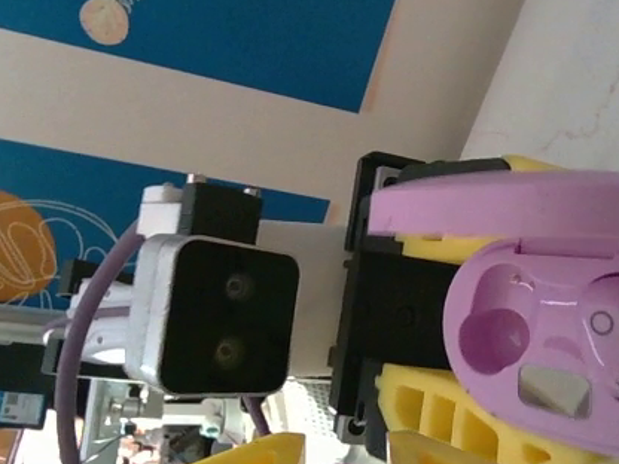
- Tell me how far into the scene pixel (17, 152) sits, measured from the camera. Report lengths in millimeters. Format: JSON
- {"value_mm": 692}
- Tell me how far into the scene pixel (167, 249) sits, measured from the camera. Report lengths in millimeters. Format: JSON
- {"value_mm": 151}
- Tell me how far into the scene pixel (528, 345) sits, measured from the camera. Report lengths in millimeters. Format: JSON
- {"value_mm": 114}
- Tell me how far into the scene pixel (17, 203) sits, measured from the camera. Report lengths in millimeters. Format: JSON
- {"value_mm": 721}
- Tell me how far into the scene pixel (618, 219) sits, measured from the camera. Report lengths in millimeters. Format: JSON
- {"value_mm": 76}
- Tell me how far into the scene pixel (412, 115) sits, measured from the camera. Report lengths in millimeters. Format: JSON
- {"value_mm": 748}
